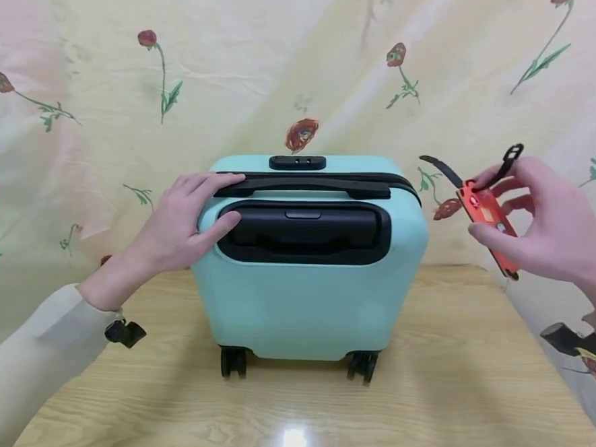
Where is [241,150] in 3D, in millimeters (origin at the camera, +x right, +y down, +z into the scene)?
(-105, -151, 590)

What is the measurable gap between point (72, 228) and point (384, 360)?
27.41 inches

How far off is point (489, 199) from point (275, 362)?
0.48 meters

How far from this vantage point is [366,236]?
1.198ft

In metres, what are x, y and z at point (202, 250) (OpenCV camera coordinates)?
(-0.107, 0.033, 0.353)

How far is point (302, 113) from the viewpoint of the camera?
55.7 centimetres

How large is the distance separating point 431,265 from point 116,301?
0.78m

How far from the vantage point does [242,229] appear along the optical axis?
0.37 m

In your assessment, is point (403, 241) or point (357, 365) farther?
point (357, 365)

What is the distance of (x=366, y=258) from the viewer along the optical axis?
37.9cm

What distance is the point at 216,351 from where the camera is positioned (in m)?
0.64

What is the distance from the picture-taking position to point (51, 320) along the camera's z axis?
292mm

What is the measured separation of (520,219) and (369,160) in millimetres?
209

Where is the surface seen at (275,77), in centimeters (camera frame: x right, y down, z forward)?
(-3.6, -25.1, 49.5)

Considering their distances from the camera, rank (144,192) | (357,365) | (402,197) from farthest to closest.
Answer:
(144,192) → (357,365) → (402,197)

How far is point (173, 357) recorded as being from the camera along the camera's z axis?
2.051ft

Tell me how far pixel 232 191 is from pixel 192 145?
0.798 ft

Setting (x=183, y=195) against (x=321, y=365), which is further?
(x=321, y=365)

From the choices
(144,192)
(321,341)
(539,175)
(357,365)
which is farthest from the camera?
(144,192)

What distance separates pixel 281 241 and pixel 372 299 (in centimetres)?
16.5

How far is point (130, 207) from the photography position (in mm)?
676

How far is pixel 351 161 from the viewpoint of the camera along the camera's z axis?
0.48m

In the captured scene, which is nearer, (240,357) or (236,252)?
(236,252)
